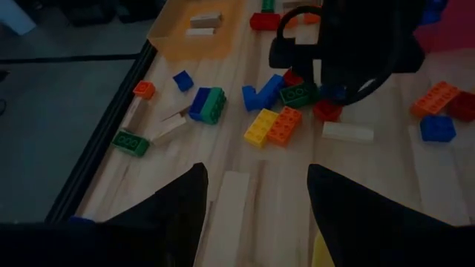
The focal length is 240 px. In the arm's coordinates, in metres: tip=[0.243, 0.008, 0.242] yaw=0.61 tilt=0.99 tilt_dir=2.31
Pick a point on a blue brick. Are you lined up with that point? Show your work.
Blue brick: pixel (438, 129)
Spot straight below the gripper: (284, 262)
Offset right in the image ≈ 0.233 m
Offset up in the image ≈ 0.155 m
Image right, in the arm's axes = (cos(yaw), sin(yaw)) = (cos(0.61), sin(0.61)) = (0.820, 0.573)
Image up, in the arm's axes = (-sin(yaw), cos(yaw)) = (-0.573, 0.820)
Move = offset right * image right + offset up * image up = 0.233 * (0.820, 0.573) + 0.155 * (-0.573, 0.820) = (0.102, 0.261) m
Target = tip + move = (0.243, 0.008) + (0.102, 0.261) = (0.345, 0.269) m
Length of the move = sqrt(0.102^2 + 0.261^2) = 0.280 m
Lined up (within 0.02 m)? 0.280 >= 0.02, so no
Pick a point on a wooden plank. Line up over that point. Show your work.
Wooden plank: pixel (225, 231)
Spot straight below the gripper: (284, 262)
Offset right in the image ≈ -0.078 m
Offset up in the image ≈ 0.041 m
Image right, in the arm's axes = (cos(yaw), sin(yaw)) = (cos(0.61), sin(0.61)) = (0.820, 0.573)
Image up, in the arm's axes = (-sin(yaw), cos(yaw)) = (-0.573, 0.820)
Move = offset right * image right + offset up * image up = -0.078 * (0.820, 0.573) + 0.041 * (-0.573, 0.820) = (-0.087, -0.011) m
Target = tip + move = (0.243, 0.008) + (-0.087, -0.011) = (0.156, -0.003) m
Length of the move = sqrt((-0.087)^2 + (-0.011)^2) = 0.088 m
Already lined up (within 0.02 m)? 0.088 >= 0.02, so no
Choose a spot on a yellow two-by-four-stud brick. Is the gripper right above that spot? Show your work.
Yellow two-by-four-stud brick: pixel (256, 133)
Spot straight below the gripper: (284, 262)
Offset right in the image ≈ -0.024 m
Offset up in the image ≈ 0.186 m
Image right, in the arm's axes = (cos(yaw), sin(yaw)) = (cos(0.61), sin(0.61)) = (0.820, 0.573)
Image up, in the arm's axes = (-sin(yaw), cos(yaw)) = (-0.573, 0.820)
Move = offset right * image right + offset up * image up = -0.024 * (0.820, 0.573) + 0.186 * (-0.573, 0.820) = (-0.126, 0.139) m
Target = tip + move = (0.243, 0.008) + (-0.126, 0.139) = (0.117, 0.147) m
Length of the move = sqrt((-0.126)^2 + 0.139^2) = 0.188 m
Lined up (within 0.02 m)? 0.188 >= 0.02, so no
